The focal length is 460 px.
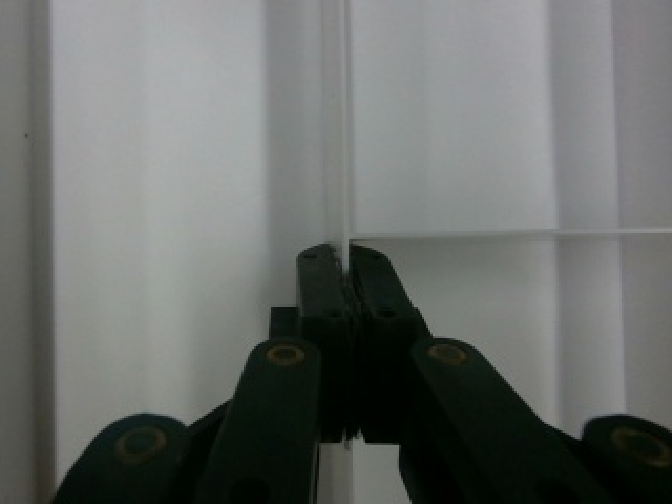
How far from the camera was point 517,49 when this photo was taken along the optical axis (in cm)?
16.9

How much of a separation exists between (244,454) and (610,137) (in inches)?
6.81

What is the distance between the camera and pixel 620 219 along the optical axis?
170mm

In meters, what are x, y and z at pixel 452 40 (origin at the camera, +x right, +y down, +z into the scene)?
(0.041, -0.076, 0.167)

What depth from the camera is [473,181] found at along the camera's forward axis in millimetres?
165

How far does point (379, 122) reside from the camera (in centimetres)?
16.1

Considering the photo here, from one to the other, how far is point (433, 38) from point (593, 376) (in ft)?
0.435

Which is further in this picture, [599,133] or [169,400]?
[599,133]

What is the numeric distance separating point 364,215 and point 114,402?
0.104 meters

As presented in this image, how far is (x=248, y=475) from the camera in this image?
0.158 ft

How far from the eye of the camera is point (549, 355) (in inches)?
6.54

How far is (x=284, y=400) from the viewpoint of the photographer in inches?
2.39

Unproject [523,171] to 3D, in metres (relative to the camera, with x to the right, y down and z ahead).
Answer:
(0.066, -0.029, 0.167)

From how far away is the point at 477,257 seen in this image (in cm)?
16.5

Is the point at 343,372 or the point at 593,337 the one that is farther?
the point at 593,337

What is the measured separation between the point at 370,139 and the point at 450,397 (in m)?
0.114

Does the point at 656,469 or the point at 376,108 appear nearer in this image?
the point at 656,469
